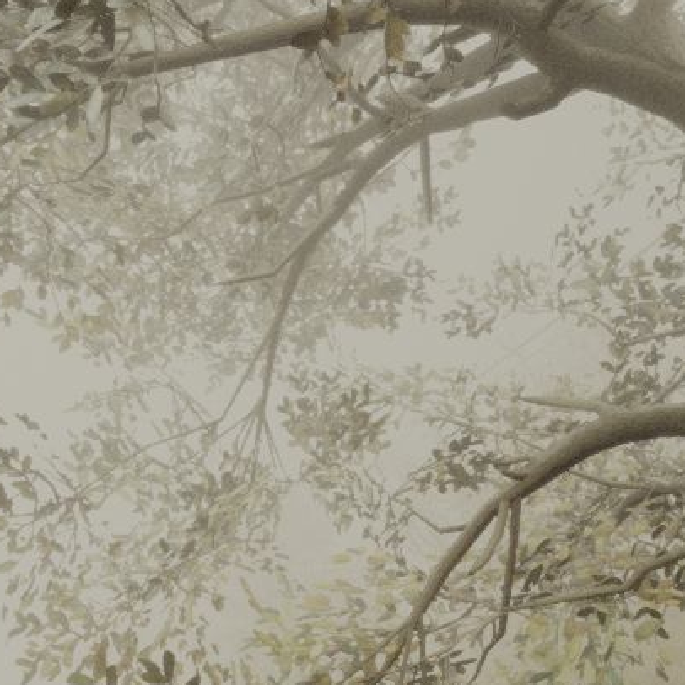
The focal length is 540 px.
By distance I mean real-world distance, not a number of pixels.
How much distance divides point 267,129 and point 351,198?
130 inches

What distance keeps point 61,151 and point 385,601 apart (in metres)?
3.93

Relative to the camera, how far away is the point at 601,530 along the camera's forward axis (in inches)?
188

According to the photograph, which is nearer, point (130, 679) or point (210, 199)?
point (210, 199)

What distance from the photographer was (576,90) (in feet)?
14.4

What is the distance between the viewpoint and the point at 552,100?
3540mm

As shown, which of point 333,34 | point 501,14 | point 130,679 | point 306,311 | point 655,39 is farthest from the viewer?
point 306,311

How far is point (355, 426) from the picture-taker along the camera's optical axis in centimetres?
564

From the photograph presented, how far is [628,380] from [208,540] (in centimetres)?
514

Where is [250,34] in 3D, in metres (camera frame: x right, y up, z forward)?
(-0.55, 1.81, 3.29)

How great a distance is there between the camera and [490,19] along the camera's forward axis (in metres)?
3.31

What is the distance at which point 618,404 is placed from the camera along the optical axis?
6.60 metres

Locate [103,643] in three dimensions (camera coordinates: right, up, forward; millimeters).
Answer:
(-2364, -2977, 5090)

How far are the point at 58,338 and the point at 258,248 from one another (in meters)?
2.56

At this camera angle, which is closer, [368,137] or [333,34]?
[333,34]

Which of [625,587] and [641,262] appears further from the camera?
[641,262]

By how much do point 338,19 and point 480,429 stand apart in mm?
4342

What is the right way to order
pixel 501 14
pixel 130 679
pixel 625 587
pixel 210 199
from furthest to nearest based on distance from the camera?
1. pixel 130 679
2. pixel 210 199
3. pixel 625 587
4. pixel 501 14

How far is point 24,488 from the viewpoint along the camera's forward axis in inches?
171

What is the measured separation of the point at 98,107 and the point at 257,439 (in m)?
4.22

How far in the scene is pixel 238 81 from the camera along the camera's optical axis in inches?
296

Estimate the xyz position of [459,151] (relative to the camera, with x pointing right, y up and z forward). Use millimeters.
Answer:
(1427, 2340, 6861)

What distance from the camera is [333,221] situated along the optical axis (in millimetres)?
5676
